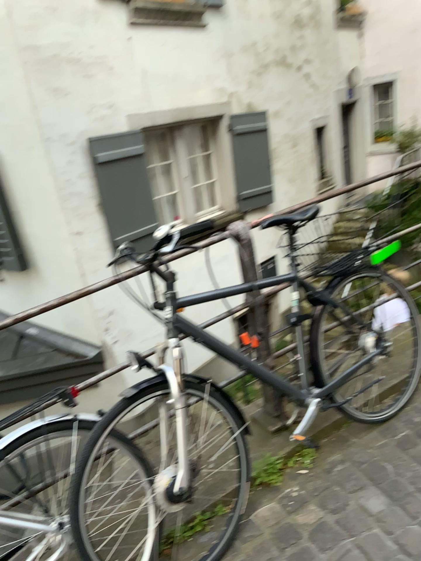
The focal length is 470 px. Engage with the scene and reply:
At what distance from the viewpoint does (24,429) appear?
1462mm

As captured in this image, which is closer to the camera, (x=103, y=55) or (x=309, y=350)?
(x=309, y=350)

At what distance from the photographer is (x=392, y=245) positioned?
5.97ft

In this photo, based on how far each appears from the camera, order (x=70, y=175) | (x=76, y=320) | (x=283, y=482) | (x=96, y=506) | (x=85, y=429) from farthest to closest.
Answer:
1. (x=76, y=320)
2. (x=70, y=175)
3. (x=283, y=482)
4. (x=96, y=506)
5. (x=85, y=429)

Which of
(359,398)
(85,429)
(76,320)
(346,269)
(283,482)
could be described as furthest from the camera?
(76,320)

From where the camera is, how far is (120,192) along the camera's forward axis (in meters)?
4.58

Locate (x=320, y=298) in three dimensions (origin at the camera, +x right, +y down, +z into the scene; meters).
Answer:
(0.46, 0.08, 1.97)

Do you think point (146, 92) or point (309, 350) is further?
point (146, 92)

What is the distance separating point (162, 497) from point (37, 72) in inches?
138

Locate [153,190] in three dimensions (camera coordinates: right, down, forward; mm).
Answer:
(-605, -924, 4918)

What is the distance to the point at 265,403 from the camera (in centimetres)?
212

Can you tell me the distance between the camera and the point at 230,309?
1.81 meters

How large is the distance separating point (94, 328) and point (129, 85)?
2.41m

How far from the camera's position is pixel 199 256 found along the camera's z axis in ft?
6.04

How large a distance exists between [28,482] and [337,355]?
1394 millimetres

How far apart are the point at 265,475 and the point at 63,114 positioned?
3.44 meters

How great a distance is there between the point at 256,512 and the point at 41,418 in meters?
0.88

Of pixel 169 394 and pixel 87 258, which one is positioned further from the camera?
pixel 87 258

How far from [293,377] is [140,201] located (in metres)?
3.16

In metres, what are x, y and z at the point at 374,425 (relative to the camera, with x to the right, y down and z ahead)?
(0.73, 0.65, 2.09)

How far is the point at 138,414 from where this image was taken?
181 centimetres

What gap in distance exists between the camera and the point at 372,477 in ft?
6.04

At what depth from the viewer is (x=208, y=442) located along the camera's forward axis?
6.86 ft
